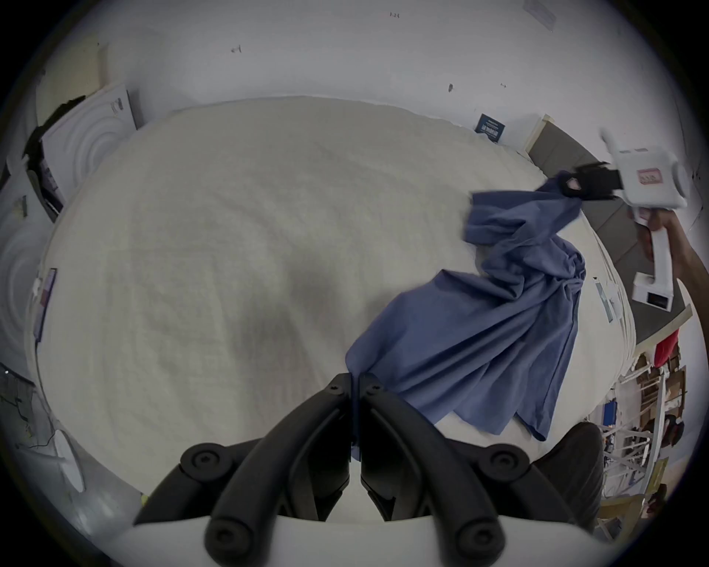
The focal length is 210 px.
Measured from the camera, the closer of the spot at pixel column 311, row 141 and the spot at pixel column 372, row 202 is the spot at pixel column 372, row 202.
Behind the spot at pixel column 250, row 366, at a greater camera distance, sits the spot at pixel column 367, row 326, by 3.4 cm.
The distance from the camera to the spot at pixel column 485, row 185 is 38.6 cm.
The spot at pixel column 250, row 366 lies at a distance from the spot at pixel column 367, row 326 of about 11.2 cm.
